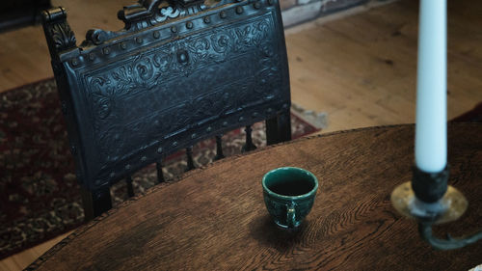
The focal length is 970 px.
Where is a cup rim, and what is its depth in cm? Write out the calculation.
Position in the image: (290, 197)
Edges: (261, 182), (317, 185)
Size in the image = sqrt((317 - 261)^2 + (185 - 182)^2) = 56 px
Actual size ≈ 7.7 cm
Depth = focal length * actual size / size in the image = 970 * 7.7 / 56 = 133.4 cm
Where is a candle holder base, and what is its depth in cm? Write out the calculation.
Position in the image: (426, 209)
Edges: (391, 201), (466, 209)
Size in the image = sqrt((466 - 391)^2 + (209 - 201)^2) = 75 px
Actual size ≈ 7.3 cm
Depth = focal length * actual size / size in the image = 970 * 7.3 / 75 = 94.4 cm
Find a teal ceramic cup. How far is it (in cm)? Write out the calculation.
Position in the image: (289, 195)
Edges: (285, 228), (292, 168)
Size in the image = sqrt((292 - 285)^2 + (228 - 168)^2) = 60 px
Actual size ≈ 8.4 cm
Depth = focal length * actual size / size in the image = 970 * 8.4 / 60 = 135.8 cm
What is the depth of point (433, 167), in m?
0.925
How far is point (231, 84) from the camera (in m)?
1.716
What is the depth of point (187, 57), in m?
1.650
